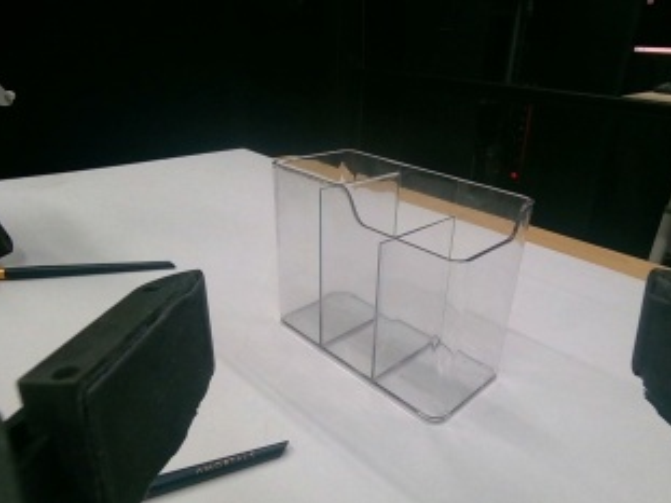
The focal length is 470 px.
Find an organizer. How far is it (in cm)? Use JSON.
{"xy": [378, 286], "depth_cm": 21.9}
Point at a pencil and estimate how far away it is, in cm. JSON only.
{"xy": [203, 471], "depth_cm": 18.7}
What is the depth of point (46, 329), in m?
0.28
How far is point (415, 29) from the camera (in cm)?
155.2
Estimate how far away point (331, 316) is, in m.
0.26
